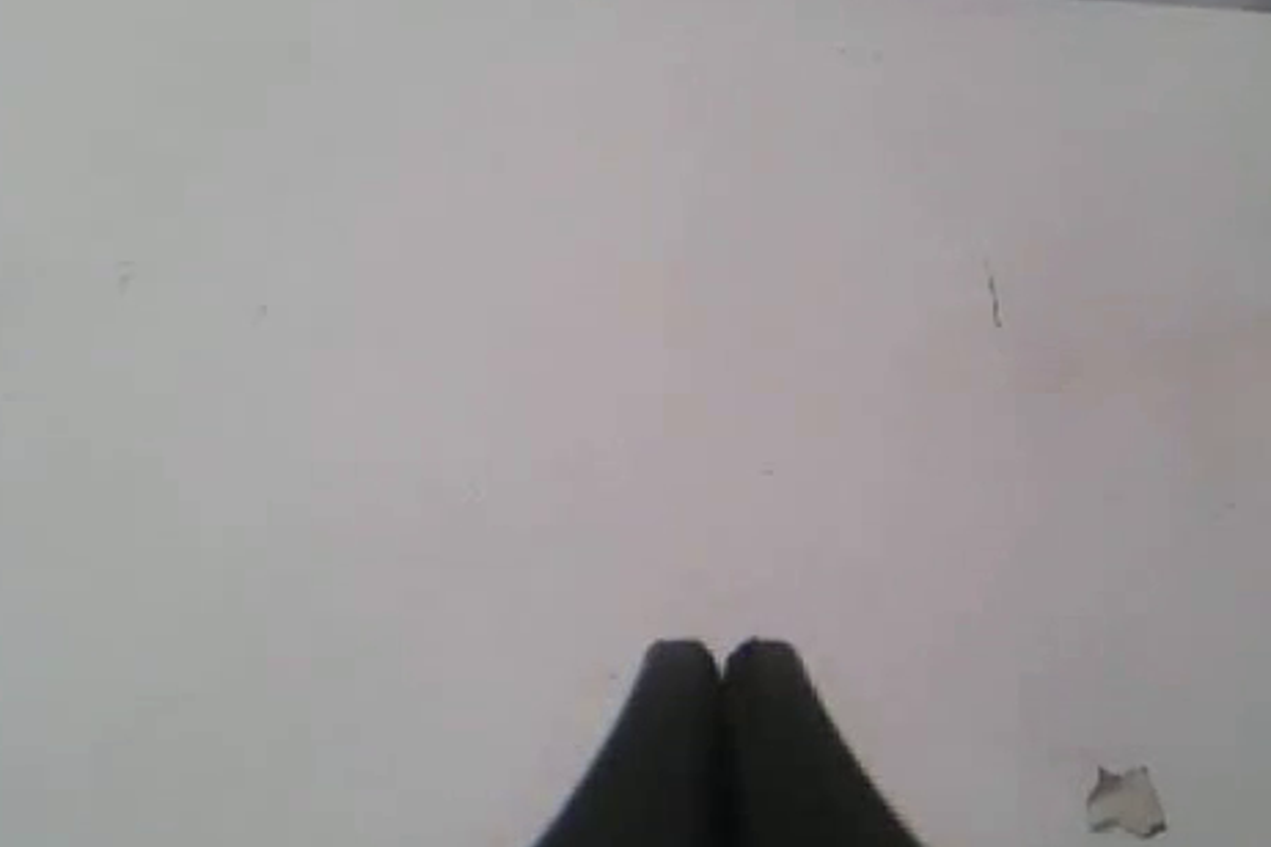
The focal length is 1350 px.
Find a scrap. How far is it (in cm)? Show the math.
Location: (1126, 804)
Endpoints: (1085, 801), (1159, 801)
Apparent size = 1159 - 1085 = 74 px
Physical size ~ 2.0 cm
Depth = focal length * physical size / apparent size = 1350 * 2.0 / 74 = 36.5 cm
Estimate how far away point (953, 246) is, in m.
0.554
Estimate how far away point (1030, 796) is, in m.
0.366
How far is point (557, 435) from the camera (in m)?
0.457
